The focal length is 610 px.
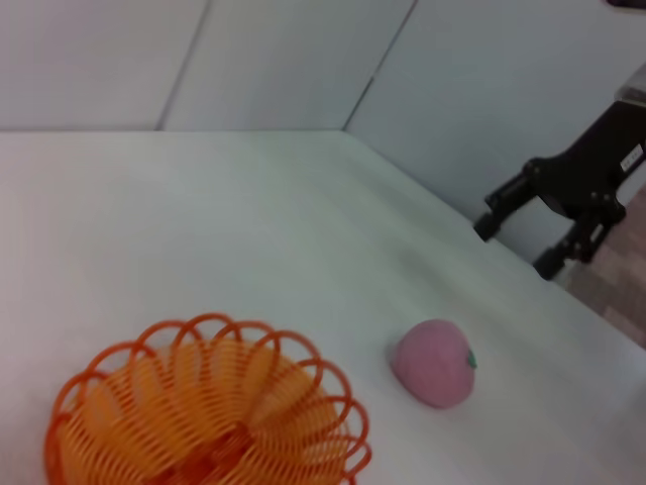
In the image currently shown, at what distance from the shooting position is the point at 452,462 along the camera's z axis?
42.2cm

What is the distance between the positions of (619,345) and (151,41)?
0.637m

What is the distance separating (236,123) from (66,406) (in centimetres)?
47.2

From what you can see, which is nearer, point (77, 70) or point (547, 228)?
point (77, 70)

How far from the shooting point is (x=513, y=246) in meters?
0.905

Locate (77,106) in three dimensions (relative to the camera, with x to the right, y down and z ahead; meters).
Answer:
(-0.203, -0.118, 0.526)

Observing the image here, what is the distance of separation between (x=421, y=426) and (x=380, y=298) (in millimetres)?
148

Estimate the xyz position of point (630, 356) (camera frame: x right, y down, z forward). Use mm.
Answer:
(381, 135, 754)

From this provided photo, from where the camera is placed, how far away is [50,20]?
45.3 centimetres

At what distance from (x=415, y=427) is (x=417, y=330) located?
73 millimetres

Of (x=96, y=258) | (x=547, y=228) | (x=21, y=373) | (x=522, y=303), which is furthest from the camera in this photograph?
(x=547, y=228)

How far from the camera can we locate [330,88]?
84.0 cm

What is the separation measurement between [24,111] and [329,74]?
0.425 m

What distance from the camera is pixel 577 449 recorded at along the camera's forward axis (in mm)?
518

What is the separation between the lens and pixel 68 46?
0.480 m

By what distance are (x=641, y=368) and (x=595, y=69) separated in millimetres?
372

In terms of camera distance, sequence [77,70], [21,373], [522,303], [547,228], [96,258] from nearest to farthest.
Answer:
1. [21,373]
2. [96,258]
3. [77,70]
4. [522,303]
5. [547,228]

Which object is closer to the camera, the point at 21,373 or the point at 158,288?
the point at 21,373

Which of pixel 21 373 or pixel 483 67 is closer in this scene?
pixel 21 373

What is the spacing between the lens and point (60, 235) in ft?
1.356

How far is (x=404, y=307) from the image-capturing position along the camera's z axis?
571 millimetres

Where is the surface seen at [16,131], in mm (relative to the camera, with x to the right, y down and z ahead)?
(-237, -90, 492)

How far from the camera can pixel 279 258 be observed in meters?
0.531
